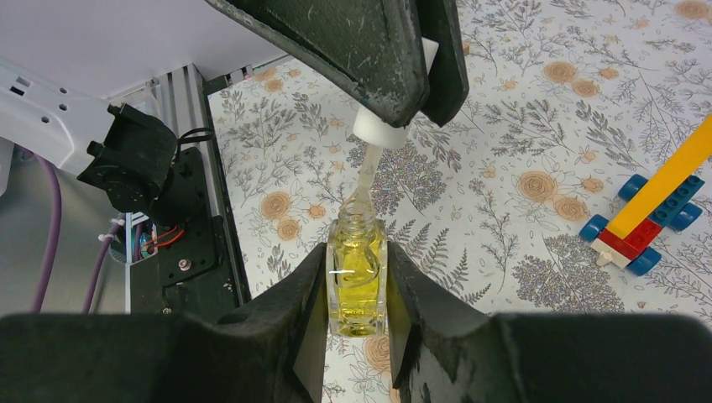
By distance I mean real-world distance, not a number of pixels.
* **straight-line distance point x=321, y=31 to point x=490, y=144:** 38 centimeters.
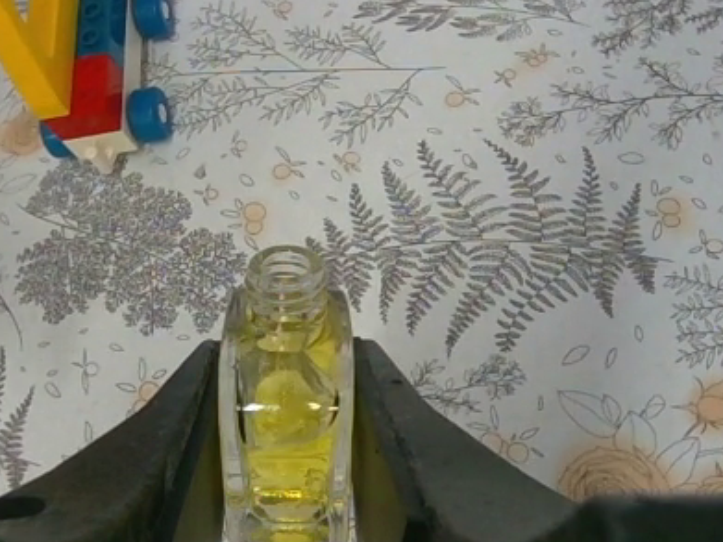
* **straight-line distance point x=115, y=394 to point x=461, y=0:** 25 centimeters.
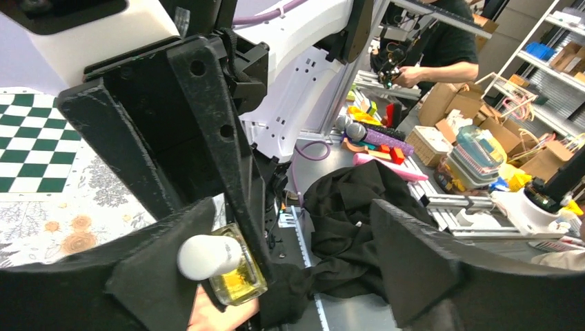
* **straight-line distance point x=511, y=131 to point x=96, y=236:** 374 centimeters.
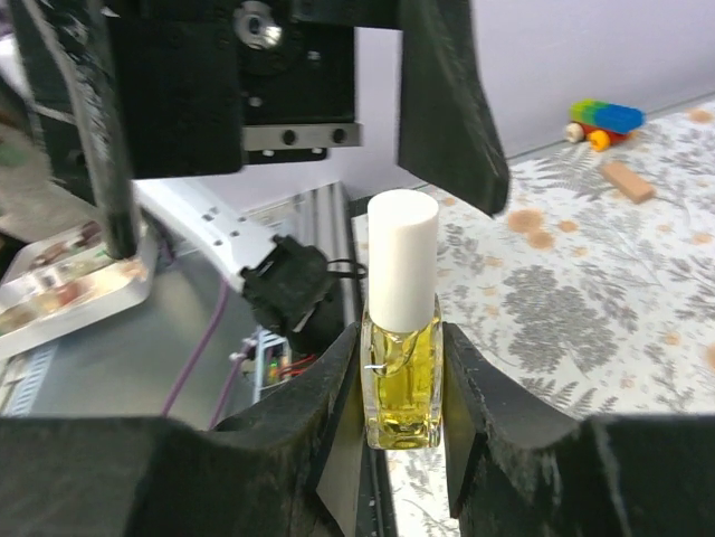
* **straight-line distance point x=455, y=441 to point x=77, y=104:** 11 centimeters.
